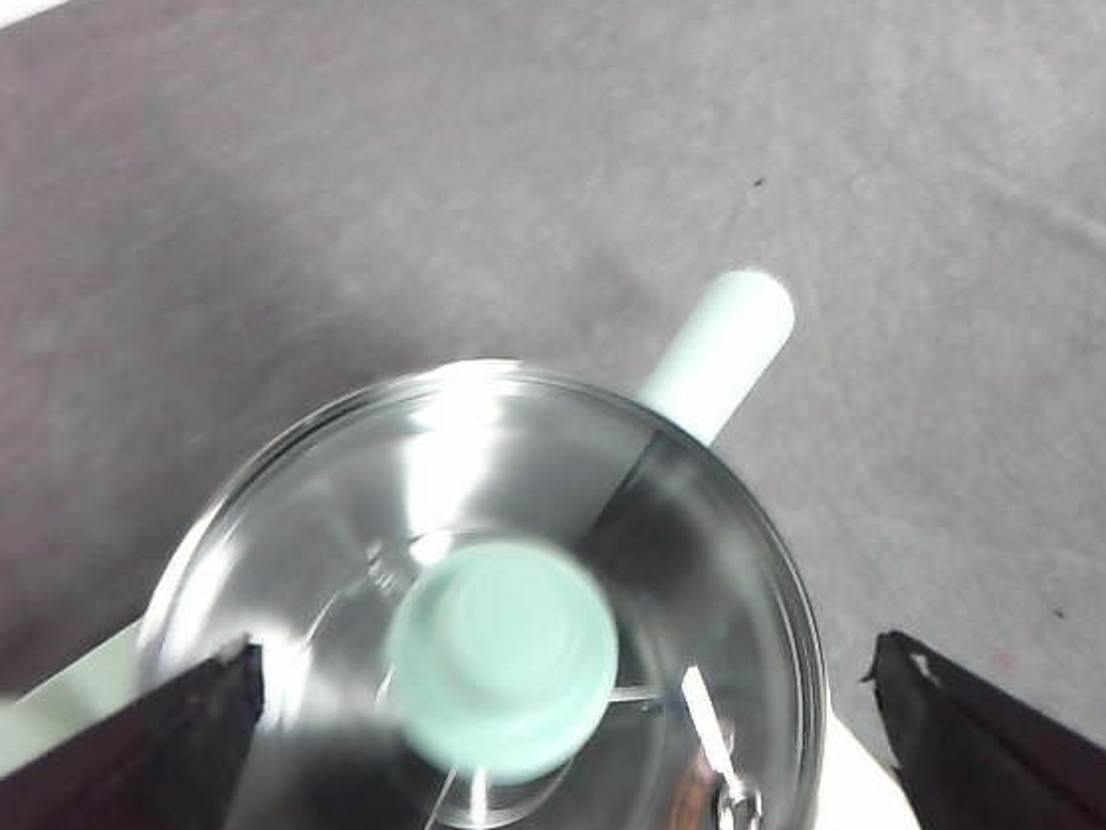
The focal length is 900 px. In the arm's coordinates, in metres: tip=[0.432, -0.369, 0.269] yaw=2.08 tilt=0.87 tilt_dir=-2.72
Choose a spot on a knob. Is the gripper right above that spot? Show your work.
Knob: pixel (500, 656)
Where the gripper would land: (542, 757)
Offset right in the picture ≈ -0.010 m
Offset up in the picture ≈ 0.013 m
Picture right, in the arm's axes = (cos(yaw), sin(yaw)) = (cos(2.08), sin(2.08)) = (-0.487, 0.873)
Picture up, in the arm's axes = (-sin(yaw), cos(yaw)) = (-0.873, -0.487)
Move = offset right × picture right + offset up × picture up = -0.010 × (-0.487, 0.873) + 0.013 × (-0.873, -0.487) = (-0.006, -0.015) m
New position = tip + move = (0.432, -0.369) + (-0.006, -0.015) = (0.426, -0.384) m
Distance to move = √((-0.006)² + (-0.015)²) = 0.016 m
Lined up (within 0.02 m)? 0.016 < 0.02, so yes
